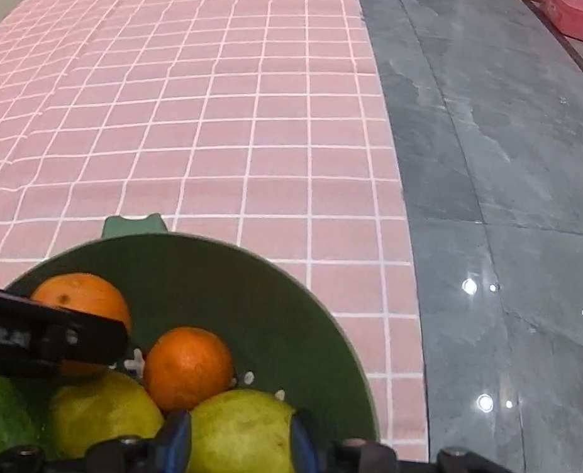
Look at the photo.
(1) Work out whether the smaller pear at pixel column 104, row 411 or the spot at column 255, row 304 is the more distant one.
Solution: spot at column 255, row 304
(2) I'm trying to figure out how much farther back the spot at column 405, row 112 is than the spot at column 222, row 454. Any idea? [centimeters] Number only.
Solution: 93.6
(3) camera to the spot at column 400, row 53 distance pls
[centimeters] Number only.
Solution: 130.4
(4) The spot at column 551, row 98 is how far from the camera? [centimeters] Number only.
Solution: 119.0
